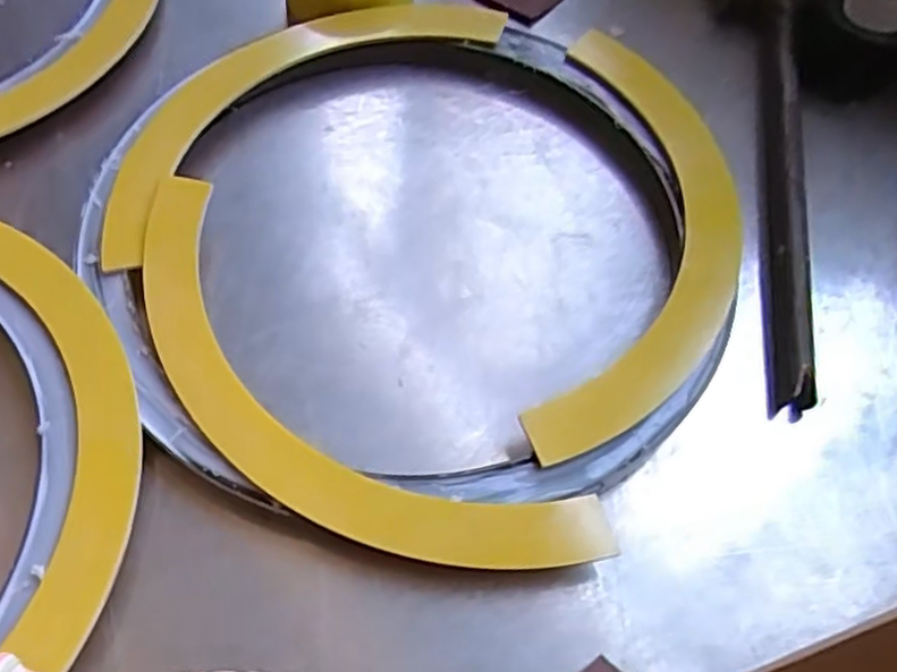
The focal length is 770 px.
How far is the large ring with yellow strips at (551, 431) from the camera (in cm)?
40.7
